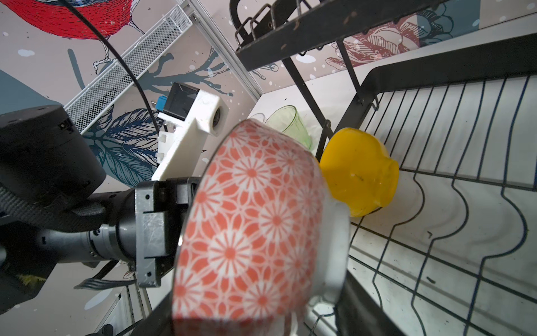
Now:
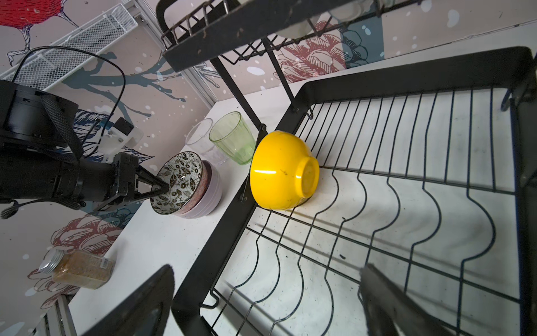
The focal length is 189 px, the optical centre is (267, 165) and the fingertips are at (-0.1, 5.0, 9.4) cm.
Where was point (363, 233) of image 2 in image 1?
[465, 258]
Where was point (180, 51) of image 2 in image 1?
[258, 48]
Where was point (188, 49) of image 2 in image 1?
[267, 46]
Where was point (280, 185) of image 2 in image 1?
[353, 192]
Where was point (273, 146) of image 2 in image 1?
[346, 147]
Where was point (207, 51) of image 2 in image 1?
[295, 45]
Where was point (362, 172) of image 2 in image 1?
[460, 178]
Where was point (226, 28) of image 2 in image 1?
[328, 16]
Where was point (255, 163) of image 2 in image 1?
[323, 166]
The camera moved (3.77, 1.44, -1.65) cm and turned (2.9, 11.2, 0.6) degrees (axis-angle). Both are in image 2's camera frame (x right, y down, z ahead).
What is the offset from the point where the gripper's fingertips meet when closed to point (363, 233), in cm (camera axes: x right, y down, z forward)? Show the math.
Same point in image 1: (465, 258)
Lens distortion: small
Corrected for the turn = (465, 258) rotated by (-2.9, -11.2, -0.6) degrees = (404, 253)
Disparity in x = 404 - 363 = 41 px
Pixels from centre = 404 - 267 = 137 px
Depth = (focal length * move right - pixels from centre * move ahead) / disparity = (189 * 3.77 - 137 * (-1.65)) / 41 = (712.53 - (-226.05)) / 41 = 938.58 / 41 = 22.9 cm
Right of the camera ~ 11.6 cm
Down from the camera ~ 7.8 cm
From the fingertips = (right, down, depth) - fingertips = (11.6, 7.8, 22.9) - (-0.1, 5.0, 9.4) = (11.7, 2.8, 13.5) cm
Between the fingers? no
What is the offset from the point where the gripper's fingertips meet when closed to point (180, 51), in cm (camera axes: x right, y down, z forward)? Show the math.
Same point in image 1: (258, 48)
Lens distortion: small
Corrected for the turn = (258, 48) rotated by (-2.9, -11.2, -0.6) degrees = (220, 58)
Disparity in x = 220 - 180 = 40 px
Pixels from centre = 220 - 267 = -47 px
Depth = (focal length * move right - pixels from centre * move ahead) / disparity = (189 * 3.77 - (-47) * (-1.65)) / 40 = (712.53 - 77.55) / 40 = 634.98 / 40 = 15.9 cm
Right of the camera ~ -7.4 cm
Down from the camera ~ -9.0 cm
From the fingertips = (right, down, depth) - fingertips = (-7.4, -9.0, 15.9) - (-0.1, 5.0, 9.4) = (-7.3, -14.0, 6.5) cm
Between the fingers? no
